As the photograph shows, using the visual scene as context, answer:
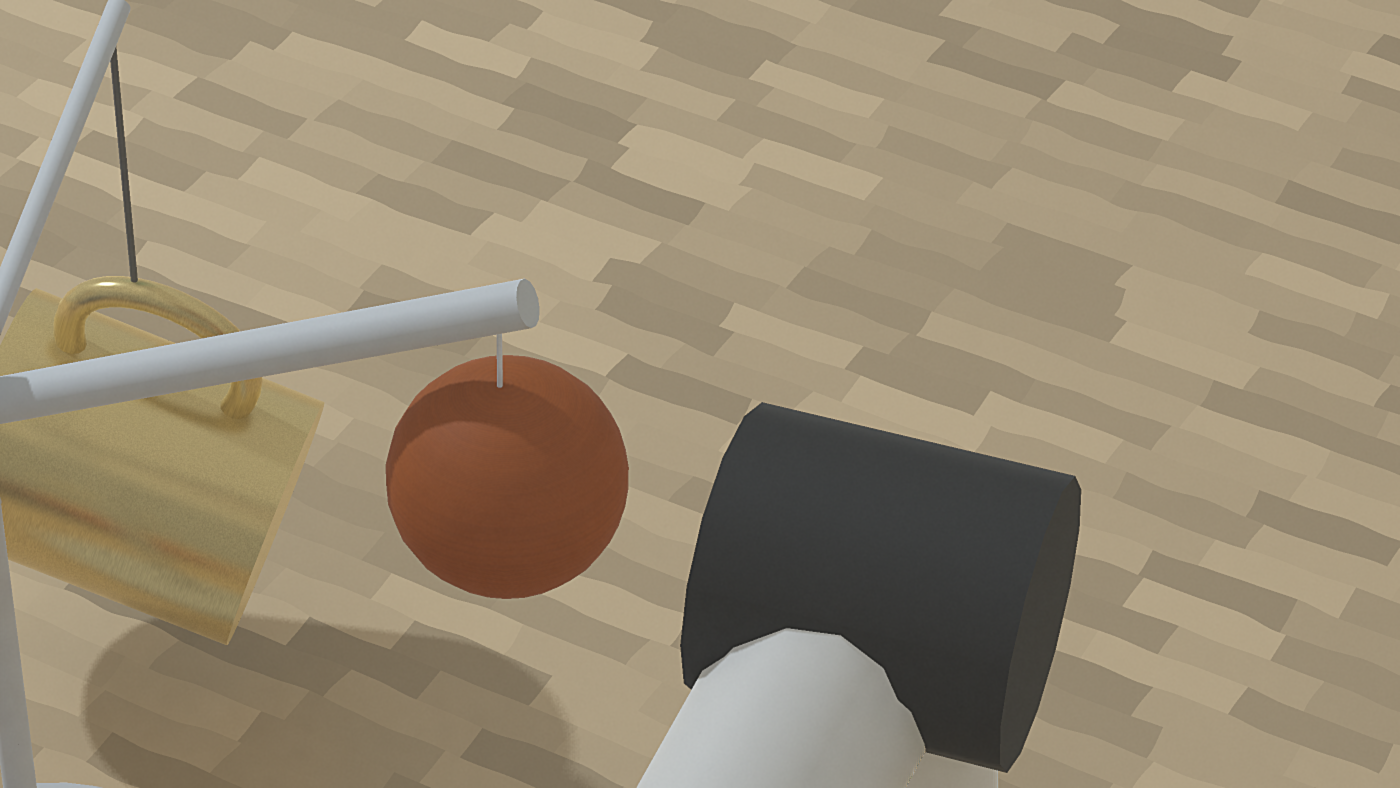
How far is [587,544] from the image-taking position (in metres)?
1.066

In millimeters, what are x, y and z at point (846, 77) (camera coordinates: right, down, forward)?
(60, -130, 1616)

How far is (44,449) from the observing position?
124.8cm

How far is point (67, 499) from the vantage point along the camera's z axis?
1251 mm

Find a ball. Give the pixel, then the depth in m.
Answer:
(507, 477), 1.049 m

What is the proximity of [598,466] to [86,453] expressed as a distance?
0.824ft

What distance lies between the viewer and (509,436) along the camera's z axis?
105.1cm

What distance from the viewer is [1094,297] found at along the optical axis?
4.953ft

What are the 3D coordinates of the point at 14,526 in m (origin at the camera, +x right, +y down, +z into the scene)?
(-0.219, 0.042, 1.260)

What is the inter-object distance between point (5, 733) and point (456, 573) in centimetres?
19.6

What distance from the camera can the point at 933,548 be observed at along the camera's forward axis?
0.818 meters

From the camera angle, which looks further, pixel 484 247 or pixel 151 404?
pixel 484 247

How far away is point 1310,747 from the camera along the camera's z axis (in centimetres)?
132.8

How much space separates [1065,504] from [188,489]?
0.479 m

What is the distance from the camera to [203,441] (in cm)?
125.5

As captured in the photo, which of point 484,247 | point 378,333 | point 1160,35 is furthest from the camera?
point 1160,35

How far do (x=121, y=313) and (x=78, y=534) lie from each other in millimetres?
247

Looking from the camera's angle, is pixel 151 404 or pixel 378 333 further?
pixel 151 404
